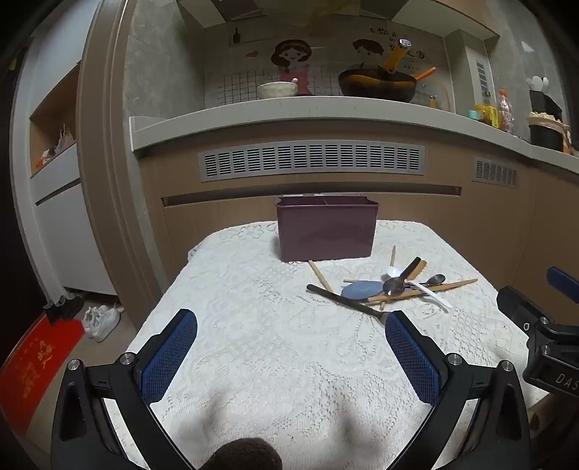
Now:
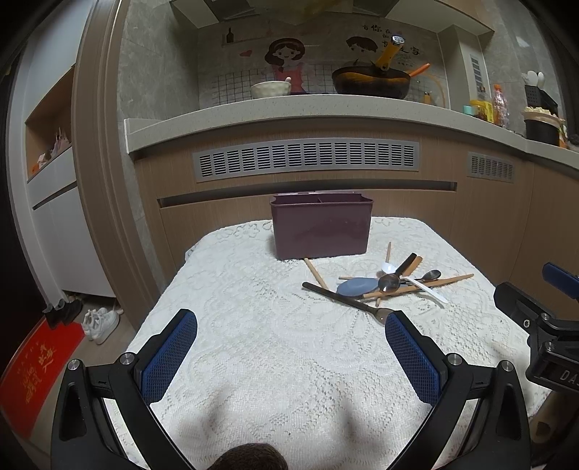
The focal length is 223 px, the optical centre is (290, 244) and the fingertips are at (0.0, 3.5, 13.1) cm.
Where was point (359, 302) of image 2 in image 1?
[363, 305]
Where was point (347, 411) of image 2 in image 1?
[350, 415]
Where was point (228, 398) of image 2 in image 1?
[230, 400]
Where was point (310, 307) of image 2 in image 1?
[315, 309]
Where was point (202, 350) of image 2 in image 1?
[204, 352]
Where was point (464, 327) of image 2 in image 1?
[467, 332]
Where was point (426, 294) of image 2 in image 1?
[430, 299]
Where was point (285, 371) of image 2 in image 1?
[288, 374]
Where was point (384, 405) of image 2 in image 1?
[388, 409]
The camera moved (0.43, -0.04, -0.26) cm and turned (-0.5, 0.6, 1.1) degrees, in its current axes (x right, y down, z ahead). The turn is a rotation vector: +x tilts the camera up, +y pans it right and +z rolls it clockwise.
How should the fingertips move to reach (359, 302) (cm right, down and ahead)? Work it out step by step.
Same point in image 1: (363, 305)
Lens distortion: small
Corrected for the turn = (363, 305) rotated by (0.5, -0.6, -1.1) degrees = (361, 301)
Parallax in x = 361 - 359 = 2 px, too small to triangulate
Depth ~ 29.0 cm
Right of the camera ~ 9.5 cm
Down from the camera ~ 7.9 cm
From the fingertips = (right, down, depth) - fingertips = (9.5, 7.9, 29.0) - (0.0, 3.5, 13.1) = (9.5, 4.4, 15.9) cm
Between the fingers? no
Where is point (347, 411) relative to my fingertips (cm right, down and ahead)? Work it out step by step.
Same point in image 1: (350, 415)
Lens distortion: too large to triangulate
Depth ~ 15.8 cm
Right of the camera ~ 5.2 cm
Down from the camera ~ 15.4 cm
From the fingertips = (right, down, depth) - fingertips = (5.2, 15.4, 15.8) - (0.0, 3.5, 13.1) = (5.2, 11.9, 2.7) cm
Between the fingers? no
